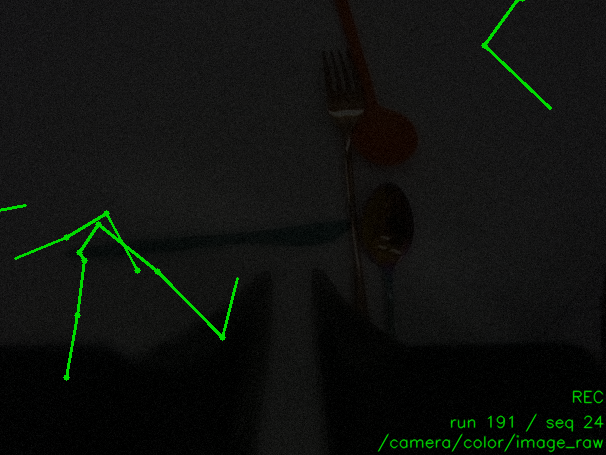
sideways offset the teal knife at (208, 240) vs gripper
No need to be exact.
Left by 6 cm
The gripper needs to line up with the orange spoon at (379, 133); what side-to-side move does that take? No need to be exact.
Right by 5 cm
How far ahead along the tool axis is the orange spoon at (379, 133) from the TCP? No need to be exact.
Roughly 12 cm
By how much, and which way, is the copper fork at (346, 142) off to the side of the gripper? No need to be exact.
Right by 3 cm
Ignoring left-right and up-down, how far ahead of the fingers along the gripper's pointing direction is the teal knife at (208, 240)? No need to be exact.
Roughly 7 cm
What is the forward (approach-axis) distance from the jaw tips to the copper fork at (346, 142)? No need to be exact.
Roughly 12 cm
